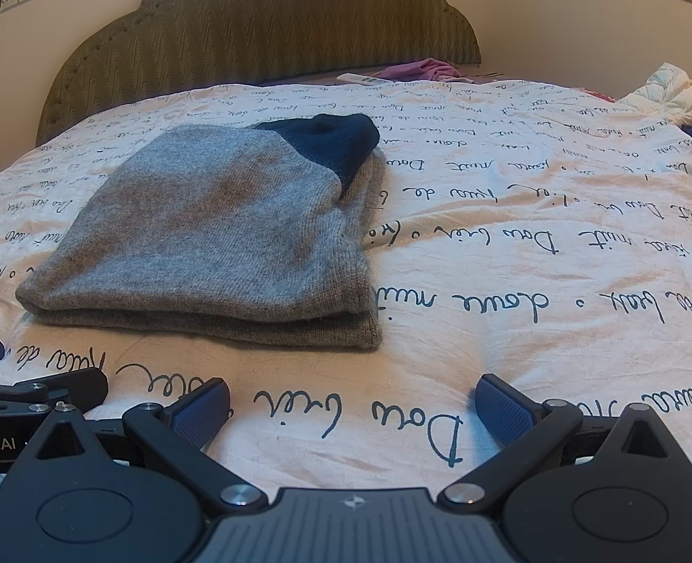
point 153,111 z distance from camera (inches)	26
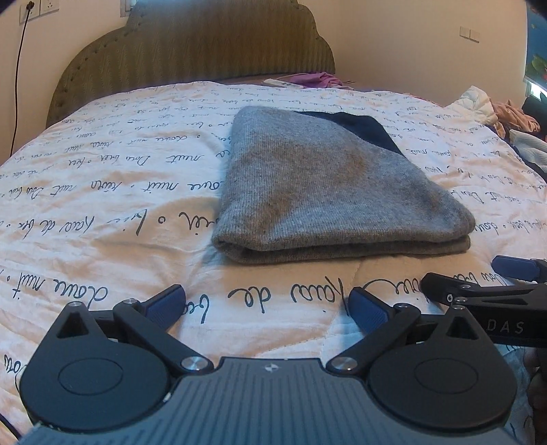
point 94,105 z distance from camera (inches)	22
